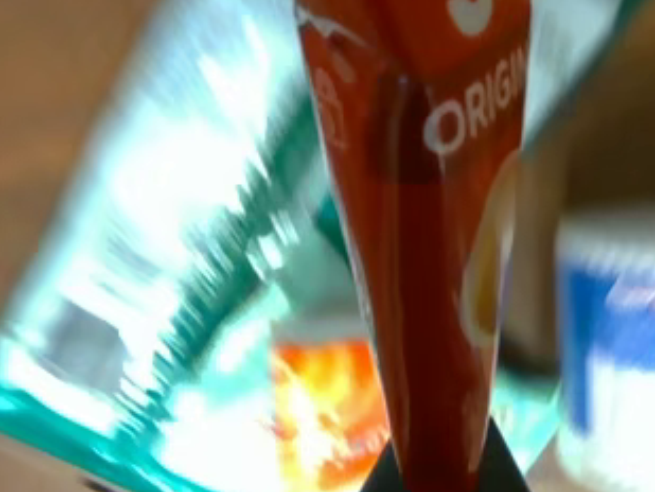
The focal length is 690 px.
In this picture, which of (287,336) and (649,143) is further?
(649,143)

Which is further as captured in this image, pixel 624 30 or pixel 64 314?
pixel 64 314

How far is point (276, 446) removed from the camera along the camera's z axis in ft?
0.684

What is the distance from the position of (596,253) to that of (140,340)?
0.527 ft

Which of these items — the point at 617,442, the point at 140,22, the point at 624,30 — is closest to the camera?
the point at 617,442

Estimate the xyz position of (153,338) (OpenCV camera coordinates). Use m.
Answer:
(-0.060, 0.032, 0.257)

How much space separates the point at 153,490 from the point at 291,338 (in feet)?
0.397

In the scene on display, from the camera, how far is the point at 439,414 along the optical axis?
70 mm

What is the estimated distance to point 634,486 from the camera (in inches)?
7.84

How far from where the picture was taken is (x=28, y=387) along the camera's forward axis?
271mm

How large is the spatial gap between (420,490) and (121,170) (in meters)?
0.198

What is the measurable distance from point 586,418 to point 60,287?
184 mm

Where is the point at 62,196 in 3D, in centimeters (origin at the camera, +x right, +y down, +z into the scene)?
(-9.5, -1.8, 26.8)

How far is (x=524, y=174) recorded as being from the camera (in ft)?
0.806

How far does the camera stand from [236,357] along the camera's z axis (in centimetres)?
24.5

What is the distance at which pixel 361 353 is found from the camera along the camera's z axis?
20.2 centimetres

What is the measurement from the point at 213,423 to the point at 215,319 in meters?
0.042

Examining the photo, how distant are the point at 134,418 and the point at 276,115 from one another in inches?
4.95

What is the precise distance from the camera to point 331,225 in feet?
0.764

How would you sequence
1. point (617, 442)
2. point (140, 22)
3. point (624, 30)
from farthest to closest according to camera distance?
point (140, 22), point (624, 30), point (617, 442)

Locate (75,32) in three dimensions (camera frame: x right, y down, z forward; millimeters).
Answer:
(-86, -75, 254)

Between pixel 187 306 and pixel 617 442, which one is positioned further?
pixel 187 306

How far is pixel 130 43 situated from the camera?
0.253 meters
